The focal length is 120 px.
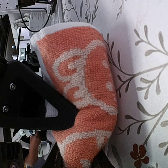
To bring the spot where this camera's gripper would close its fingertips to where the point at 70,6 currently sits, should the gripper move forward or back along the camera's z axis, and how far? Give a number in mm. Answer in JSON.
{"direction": "forward", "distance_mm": 84}

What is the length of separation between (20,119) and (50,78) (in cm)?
4.3

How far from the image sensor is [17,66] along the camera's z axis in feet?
0.307

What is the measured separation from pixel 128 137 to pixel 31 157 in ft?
3.117

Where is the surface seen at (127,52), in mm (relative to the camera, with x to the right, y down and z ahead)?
(29, -20, 73)

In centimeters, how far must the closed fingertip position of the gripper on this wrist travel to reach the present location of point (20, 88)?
7.1

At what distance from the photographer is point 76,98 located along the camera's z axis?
7.7 cm

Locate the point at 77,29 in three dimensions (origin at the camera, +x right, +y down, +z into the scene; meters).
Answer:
(-0.004, -0.036, 0.073)

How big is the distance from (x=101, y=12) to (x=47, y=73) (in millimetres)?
73

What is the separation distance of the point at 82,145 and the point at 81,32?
0.071 metres

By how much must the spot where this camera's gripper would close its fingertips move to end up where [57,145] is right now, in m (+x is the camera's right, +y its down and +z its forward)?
(-0.012, -0.009, -0.019)

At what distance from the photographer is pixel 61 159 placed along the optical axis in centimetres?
6.8

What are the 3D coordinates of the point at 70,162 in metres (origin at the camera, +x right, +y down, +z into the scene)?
(-0.008, 0.049, 0.063)

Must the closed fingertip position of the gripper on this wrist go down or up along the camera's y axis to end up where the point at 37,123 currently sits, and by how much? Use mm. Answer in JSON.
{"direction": "up", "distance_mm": 22}

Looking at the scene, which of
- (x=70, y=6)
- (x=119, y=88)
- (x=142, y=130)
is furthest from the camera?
(x=70, y=6)

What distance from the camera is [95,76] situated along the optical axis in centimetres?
7.4

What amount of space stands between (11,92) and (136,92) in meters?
0.100

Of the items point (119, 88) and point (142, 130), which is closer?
point (142, 130)

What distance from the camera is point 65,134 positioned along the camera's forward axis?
0.073 metres

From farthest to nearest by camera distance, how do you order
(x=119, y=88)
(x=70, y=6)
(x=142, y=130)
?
(x=70, y=6)
(x=119, y=88)
(x=142, y=130)

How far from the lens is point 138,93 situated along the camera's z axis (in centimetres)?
6.7

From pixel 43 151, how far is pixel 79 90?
99.5 centimetres

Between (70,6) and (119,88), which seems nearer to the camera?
(119,88)

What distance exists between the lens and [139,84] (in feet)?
0.215

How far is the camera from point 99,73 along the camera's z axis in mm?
75

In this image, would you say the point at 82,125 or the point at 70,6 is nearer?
the point at 82,125

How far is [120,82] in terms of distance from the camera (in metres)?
0.083
